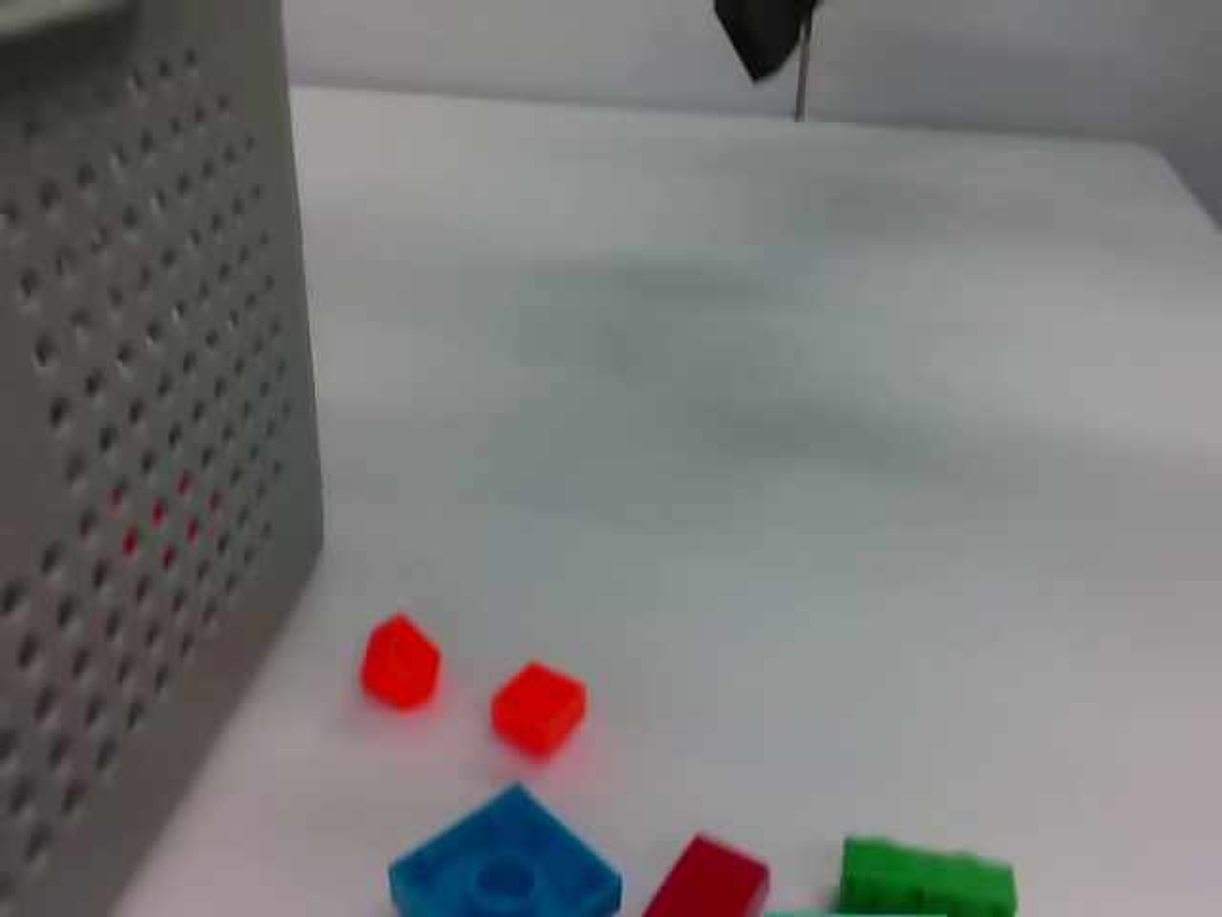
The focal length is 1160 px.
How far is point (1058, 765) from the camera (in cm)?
26.2
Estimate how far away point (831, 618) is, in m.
0.306
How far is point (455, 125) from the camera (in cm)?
72.8
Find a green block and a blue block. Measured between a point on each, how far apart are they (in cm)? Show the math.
Green block: at (888, 877), depth ≈ 21.7 cm
Blue block: at (506, 860), depth ≈ 22.3 cm
Gap across the image ≈ 7.1 cm
Depth gap = 22.3 - 21.7 = 0.6 cm
Distance = sqrt(gap across the image^2 + depth gap^2) = sqrt(7.1^2 + 0.6^2) = 7.1 cm
